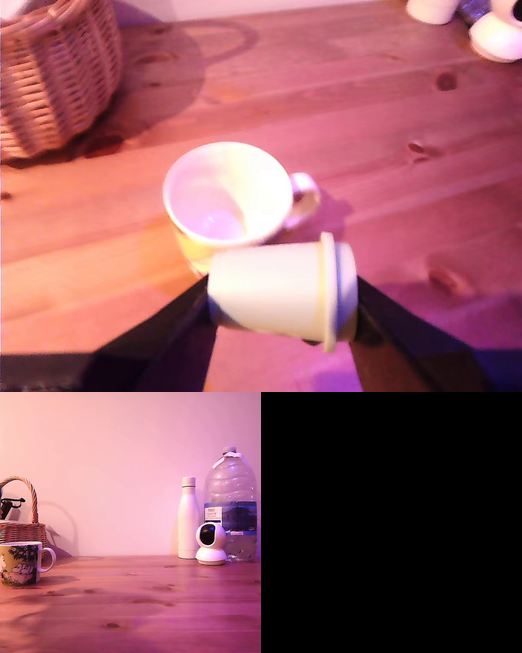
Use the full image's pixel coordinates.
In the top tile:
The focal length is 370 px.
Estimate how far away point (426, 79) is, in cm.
46.5
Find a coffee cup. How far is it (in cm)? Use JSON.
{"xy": [228, 196], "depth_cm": 29.6}
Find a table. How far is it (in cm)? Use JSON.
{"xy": [391, 113], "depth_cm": 42.2}
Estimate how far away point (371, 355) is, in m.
0.097
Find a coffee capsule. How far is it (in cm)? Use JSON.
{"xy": [281, 290], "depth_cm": 10.7}
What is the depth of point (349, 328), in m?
0.107
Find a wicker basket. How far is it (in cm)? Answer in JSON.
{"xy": [53, 73], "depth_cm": 28.7}
